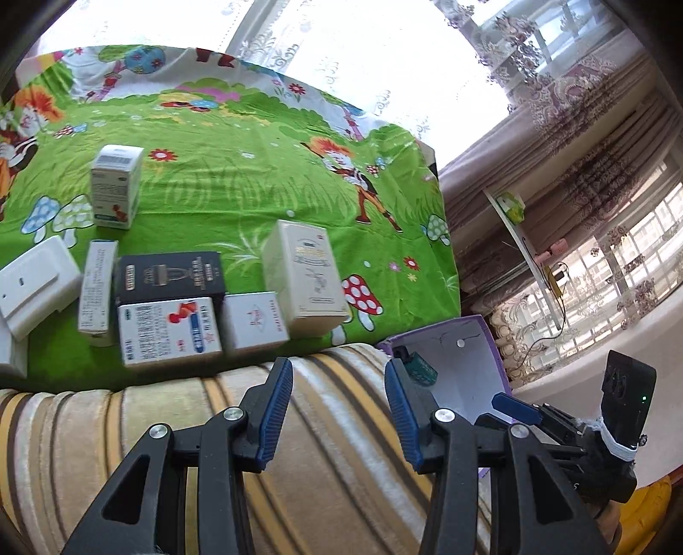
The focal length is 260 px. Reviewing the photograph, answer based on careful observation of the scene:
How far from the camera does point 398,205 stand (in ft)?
1.597

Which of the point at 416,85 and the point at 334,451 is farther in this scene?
the point at 416,85

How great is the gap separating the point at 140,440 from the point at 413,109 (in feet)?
3.286

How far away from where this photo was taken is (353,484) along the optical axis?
0.364 ft

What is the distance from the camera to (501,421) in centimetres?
15.6

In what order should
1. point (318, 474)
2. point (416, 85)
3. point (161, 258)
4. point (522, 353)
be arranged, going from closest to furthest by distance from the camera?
1. point (318, 474)
2. point (161, 258)
3. point (416, 85)
4. point (522, 353)

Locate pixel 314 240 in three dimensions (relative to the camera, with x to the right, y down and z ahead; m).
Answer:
(-0.020, -0.050, 0.237)

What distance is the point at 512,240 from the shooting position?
131.3cm

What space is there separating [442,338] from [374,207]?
1.023ft

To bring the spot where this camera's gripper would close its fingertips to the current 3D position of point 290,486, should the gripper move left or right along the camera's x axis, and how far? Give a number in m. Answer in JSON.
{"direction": "left", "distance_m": 0.022}

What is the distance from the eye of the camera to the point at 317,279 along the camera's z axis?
0.217 metres

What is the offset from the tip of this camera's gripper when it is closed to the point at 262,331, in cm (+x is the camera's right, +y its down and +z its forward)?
(-5.2, -0.9, 4.7)

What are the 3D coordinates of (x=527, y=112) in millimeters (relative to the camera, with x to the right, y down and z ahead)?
(731, -699, 619)

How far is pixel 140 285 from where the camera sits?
0.462 ft

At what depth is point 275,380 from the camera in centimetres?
9.9

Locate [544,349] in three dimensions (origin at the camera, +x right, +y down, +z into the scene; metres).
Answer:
(1.333, 0.344, 1.275)

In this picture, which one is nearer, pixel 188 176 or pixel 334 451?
pixel 334 451

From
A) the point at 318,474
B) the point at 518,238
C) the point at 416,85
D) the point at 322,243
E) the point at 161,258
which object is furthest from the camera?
the point at 518,238

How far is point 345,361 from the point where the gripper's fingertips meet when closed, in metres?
0.077

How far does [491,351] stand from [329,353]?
401 mm

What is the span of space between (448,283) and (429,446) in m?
0.445

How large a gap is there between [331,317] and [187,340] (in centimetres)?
11.2

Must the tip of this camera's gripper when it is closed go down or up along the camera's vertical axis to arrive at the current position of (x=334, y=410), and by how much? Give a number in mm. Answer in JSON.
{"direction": "down", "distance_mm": 36}

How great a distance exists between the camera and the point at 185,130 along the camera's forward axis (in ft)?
0.931

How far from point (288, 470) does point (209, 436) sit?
2.44 inches

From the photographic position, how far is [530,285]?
139.8cm

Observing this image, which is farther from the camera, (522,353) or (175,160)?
(522,353)
